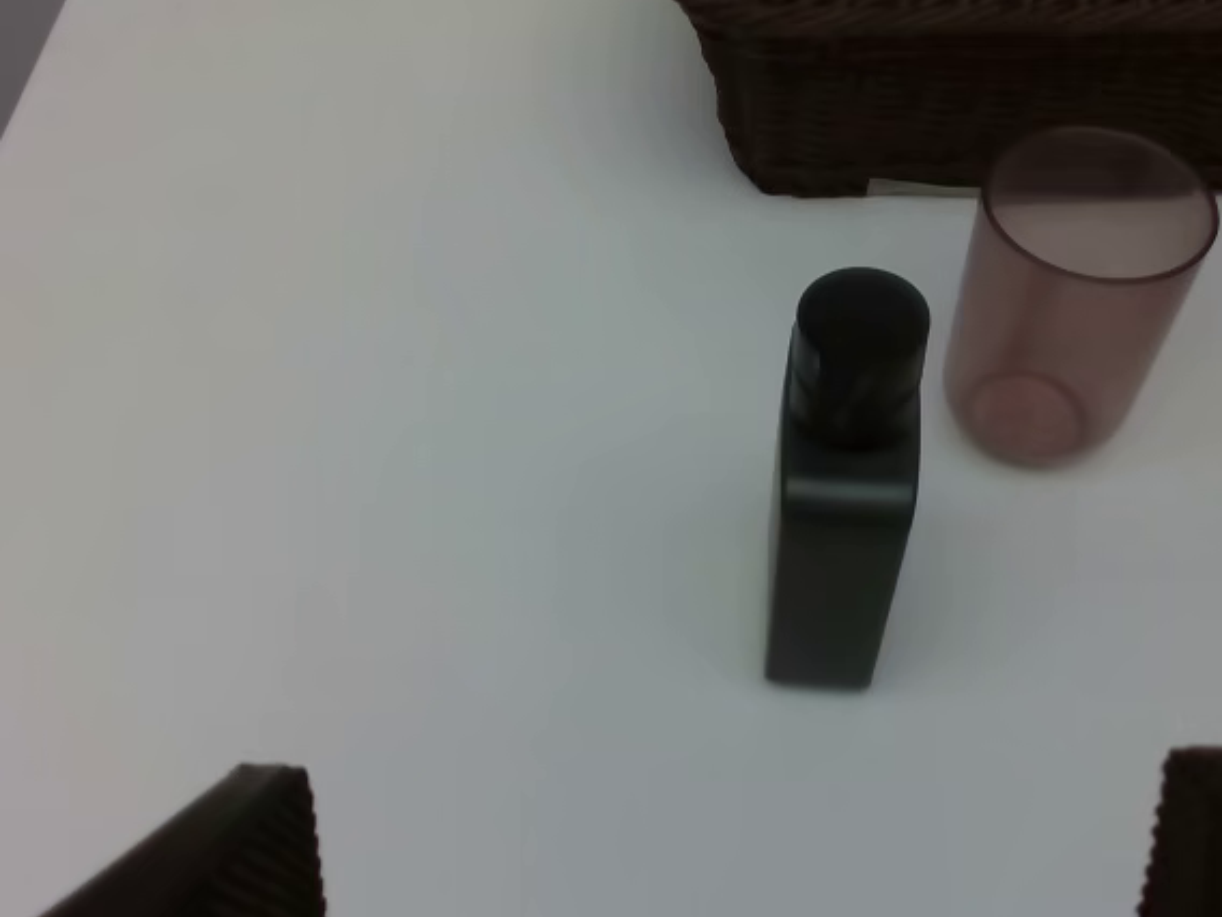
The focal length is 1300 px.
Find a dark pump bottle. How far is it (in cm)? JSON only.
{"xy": [848, 412], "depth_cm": 30.5}
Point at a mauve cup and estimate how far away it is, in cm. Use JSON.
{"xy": [1098, 229], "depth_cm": 40.0}
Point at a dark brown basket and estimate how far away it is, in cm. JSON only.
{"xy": [863, 67], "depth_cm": 44.5}
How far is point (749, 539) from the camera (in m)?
0.417
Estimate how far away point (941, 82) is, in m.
0.452
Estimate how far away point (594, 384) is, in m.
0.454
